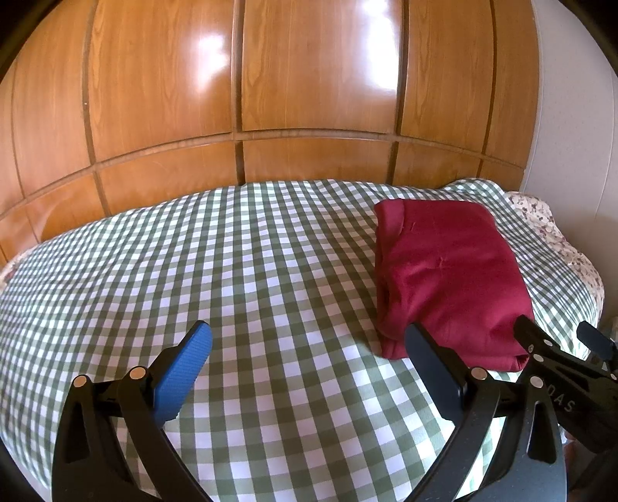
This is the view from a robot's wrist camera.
Question: Tell me the distance between the camera and the dark red garment at x=448, y=278.
[A] 371 millimetres
[B] 219 millimetres
[C] 631 millimetres
Answer: B

Question: Less than 200 millimetres between the lens and pixel x=207, y=249?
[A] No
[B] Yes
Answer: A

Question: Compare the depth of the glossy wooden panelled wall at x=309, y=97 and the green-and-white checked bed cover at x=232, y=278; which is closer to the camera?
[A] the glossy wooden panelled wall
[B] the green-and-white checked bed cover
Answer: B

Question: Distance between pixel x=489, y=251 and the green-and-white checked bed cover at x=232, y=278 please
[A] 3290 millimetres
[B] 338 millimetres
[C] 1540 millimetres
[D] 721 millimetres
Answer: B

